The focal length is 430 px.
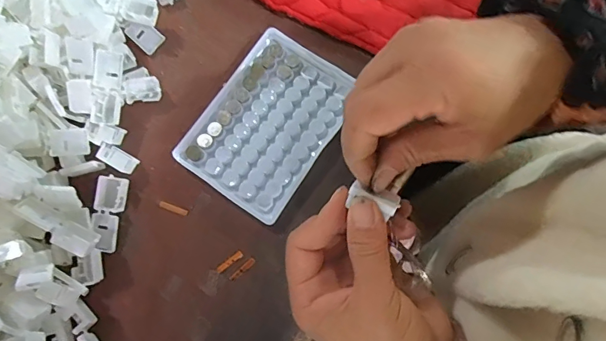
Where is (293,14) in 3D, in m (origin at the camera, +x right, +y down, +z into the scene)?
(-0.007, -0.128, 0.355)

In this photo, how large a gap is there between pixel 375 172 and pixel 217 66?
0.603 feet

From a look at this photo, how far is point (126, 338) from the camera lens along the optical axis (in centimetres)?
30.7

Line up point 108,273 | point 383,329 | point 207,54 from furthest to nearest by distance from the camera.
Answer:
point 207,54 → point 108,273 → point 383,329

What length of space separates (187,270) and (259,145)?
106mm

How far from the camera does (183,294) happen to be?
31.1 centimetres

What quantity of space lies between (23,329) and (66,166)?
4.47 inches

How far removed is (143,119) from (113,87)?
0.032m

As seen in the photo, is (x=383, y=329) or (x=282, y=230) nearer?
(x=383, y=329)

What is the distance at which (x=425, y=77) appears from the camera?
0.624 feet

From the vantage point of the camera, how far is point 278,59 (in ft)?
1.135

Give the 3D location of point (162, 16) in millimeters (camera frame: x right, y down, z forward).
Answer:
(-118, -129, 363)

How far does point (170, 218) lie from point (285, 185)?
0.089m

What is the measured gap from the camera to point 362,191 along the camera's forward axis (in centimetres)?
23.2

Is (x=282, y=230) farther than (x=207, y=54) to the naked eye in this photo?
No

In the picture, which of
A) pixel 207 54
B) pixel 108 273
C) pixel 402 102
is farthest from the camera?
pixel 207 54

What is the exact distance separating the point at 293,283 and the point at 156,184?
14.4 centimetres

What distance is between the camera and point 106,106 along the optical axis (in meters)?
0.329

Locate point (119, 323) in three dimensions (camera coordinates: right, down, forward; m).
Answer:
(-0.132, 0.110, 0.310)

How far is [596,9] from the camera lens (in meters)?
0.195

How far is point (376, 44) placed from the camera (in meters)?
0.346

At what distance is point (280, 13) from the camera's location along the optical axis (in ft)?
1.175
